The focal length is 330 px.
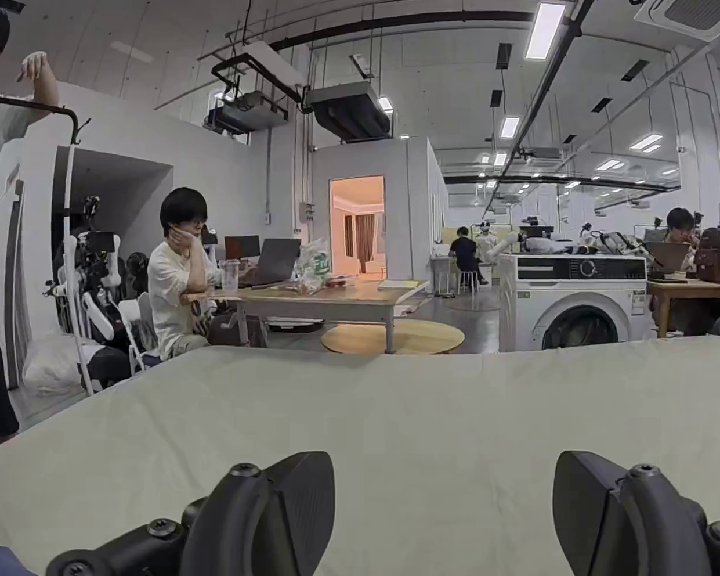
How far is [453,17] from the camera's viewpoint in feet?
9.547

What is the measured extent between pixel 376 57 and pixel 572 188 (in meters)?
5.396

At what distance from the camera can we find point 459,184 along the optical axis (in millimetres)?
7364

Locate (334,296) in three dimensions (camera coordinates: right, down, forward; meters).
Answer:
(-0.088, 0.028, 1.135)

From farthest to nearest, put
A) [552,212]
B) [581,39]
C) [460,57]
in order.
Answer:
[552,212] > [460,57] > [581,39]

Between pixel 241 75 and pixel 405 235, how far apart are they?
419.1cm

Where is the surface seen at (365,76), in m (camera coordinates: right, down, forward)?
(-0.118, -4.632, 6.428)

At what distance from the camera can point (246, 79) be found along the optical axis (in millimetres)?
4817

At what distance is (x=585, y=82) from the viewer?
18.475 feet

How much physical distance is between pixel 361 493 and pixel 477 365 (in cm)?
55.4

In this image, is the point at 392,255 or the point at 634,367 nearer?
the point at 634,367

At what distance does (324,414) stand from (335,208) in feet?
21.120

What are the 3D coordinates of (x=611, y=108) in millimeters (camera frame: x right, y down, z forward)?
(5997, -4797, 5877)

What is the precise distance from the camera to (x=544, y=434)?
436mm

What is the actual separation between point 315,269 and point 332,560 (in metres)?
0.989

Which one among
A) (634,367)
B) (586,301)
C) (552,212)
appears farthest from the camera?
(552,212)

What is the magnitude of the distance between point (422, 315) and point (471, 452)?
13.739 ft

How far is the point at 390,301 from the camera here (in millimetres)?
1025

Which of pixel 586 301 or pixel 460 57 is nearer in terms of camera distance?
pixel 586 301

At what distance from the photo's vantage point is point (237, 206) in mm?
5509

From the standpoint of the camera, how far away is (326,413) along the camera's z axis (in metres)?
0.615

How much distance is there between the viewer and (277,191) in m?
6.013

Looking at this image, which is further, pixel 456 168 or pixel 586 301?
pixel 456 168
